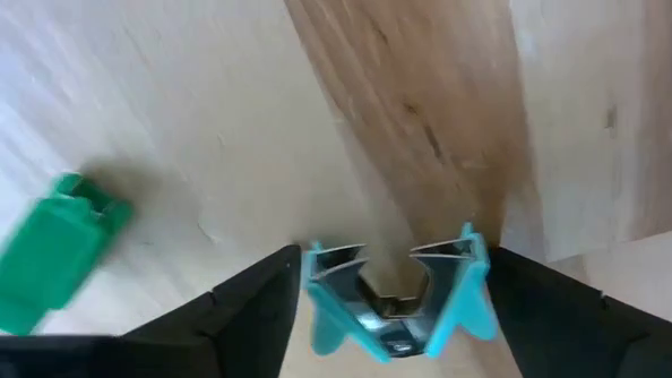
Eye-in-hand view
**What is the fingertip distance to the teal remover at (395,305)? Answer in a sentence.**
The Euclidean distance from the gripper fingertips to the teal remover at (395,305) is 1.0 cm.

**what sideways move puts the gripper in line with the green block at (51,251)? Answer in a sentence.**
Taken left-right from the claw, the green block at (51,251) is located 8.6 cm left.

